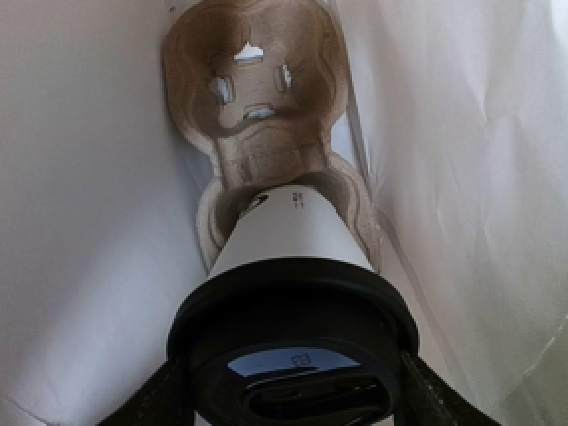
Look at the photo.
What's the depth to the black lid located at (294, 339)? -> ~7.0 centimetres
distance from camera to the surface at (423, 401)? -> ~7.0 centimetres
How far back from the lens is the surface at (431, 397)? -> ~6.6 centimetres
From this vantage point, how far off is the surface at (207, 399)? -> ~7.7 centimetres
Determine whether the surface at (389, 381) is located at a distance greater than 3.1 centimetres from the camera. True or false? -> True
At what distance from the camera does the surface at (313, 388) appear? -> ~8.4 centimetres
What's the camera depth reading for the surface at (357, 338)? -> ~7.3 centimetres
